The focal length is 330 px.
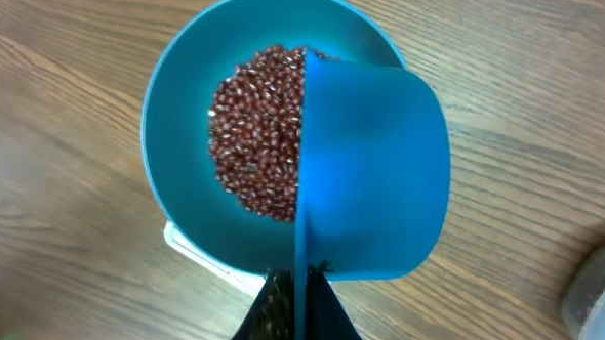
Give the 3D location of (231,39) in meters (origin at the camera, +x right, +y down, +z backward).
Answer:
(-0.047, -0.086, -0.217)

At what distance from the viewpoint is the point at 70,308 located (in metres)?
0.355

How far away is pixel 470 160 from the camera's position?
26.2 cm

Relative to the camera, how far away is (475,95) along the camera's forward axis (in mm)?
257

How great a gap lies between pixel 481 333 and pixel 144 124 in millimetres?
303

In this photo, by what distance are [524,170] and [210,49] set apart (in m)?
0.249

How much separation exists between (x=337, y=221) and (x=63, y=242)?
0.367 meters

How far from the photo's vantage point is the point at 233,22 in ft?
0.663

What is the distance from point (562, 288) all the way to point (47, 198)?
48.3cm

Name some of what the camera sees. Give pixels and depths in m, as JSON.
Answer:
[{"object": "bright blue bowl", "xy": [174, 186], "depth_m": 0.220}, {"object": "blue scoop", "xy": [374, 176], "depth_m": 0.100}]

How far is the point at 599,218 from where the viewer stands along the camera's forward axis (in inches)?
9.77

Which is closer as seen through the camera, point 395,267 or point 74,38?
point 395,267

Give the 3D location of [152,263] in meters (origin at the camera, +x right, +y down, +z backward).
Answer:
(-0.148, 0.093, -0.330)

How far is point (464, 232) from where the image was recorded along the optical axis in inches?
10.58

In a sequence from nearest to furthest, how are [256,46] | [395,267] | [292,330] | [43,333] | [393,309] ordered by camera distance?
[292,330] → [395,267] → [256,46] → [393,309] → [43,333]

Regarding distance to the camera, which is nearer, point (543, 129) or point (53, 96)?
point (543, 129)

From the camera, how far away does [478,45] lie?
253 mm

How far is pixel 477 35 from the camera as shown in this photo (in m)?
0.252
